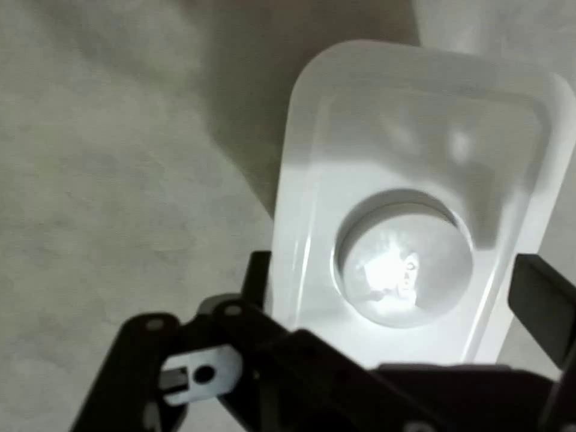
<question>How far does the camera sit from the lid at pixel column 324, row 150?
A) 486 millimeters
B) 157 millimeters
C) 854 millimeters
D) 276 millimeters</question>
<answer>B</answer>
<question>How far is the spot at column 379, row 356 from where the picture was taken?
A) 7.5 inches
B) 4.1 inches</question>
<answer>A</answer>
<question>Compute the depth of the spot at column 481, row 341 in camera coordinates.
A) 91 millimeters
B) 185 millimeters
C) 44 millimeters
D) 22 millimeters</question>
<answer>B</answer>
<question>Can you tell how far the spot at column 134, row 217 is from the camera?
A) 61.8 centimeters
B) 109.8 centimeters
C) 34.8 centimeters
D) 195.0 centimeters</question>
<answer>C</answer>
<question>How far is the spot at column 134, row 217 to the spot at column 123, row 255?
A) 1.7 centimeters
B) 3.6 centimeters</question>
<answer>B</answer>
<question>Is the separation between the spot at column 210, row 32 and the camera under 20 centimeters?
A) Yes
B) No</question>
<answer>B</answer>
